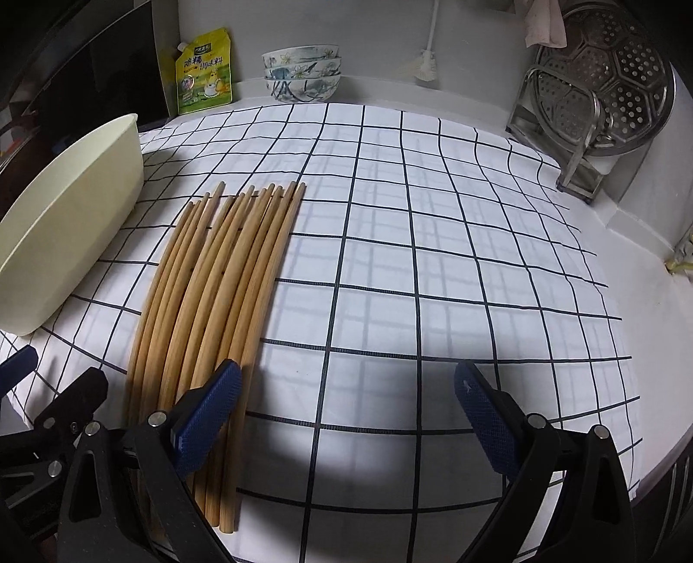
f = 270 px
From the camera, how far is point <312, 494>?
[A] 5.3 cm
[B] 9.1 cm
B
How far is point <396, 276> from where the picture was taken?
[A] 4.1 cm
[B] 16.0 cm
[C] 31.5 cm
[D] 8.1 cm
B
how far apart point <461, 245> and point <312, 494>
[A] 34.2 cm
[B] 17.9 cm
B
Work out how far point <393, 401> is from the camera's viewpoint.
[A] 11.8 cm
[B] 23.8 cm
A
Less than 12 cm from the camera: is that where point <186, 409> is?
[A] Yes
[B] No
A
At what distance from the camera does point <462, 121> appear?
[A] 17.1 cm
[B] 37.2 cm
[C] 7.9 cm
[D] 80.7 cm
B
